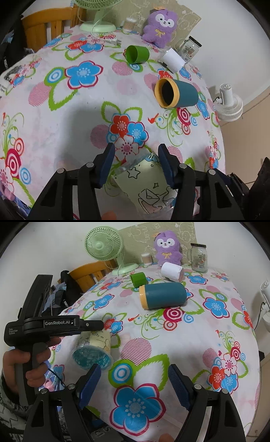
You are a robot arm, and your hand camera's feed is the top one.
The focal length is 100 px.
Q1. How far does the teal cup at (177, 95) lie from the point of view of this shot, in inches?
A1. 7.1 in.

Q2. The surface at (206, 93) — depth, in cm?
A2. 38.5 cm.

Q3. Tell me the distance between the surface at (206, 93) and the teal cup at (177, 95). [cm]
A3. 32.7 cm.

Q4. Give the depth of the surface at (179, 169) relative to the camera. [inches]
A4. 2.8 in.

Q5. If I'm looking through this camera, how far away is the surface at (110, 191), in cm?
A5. 11.9 cm.

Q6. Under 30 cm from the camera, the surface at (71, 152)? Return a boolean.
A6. True

